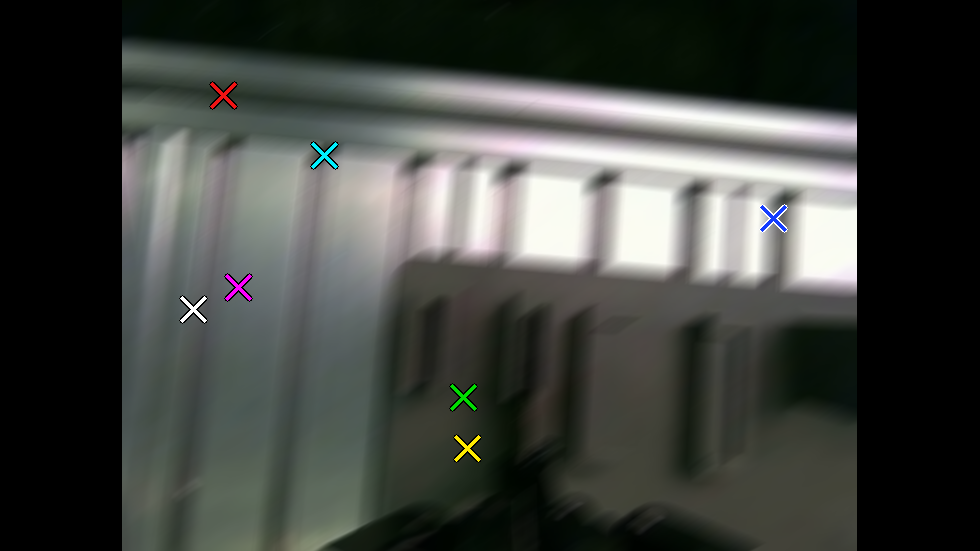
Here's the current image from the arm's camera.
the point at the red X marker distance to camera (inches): 7.5
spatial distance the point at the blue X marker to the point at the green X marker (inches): 6.1
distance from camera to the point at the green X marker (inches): 7.1
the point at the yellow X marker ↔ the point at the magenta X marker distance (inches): 4.5
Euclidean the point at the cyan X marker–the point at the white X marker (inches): 3.3
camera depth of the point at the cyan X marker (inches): 7.6
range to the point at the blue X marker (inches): 7.7
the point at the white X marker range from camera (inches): 7.2
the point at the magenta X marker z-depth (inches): 7.3
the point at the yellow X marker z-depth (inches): 7.0
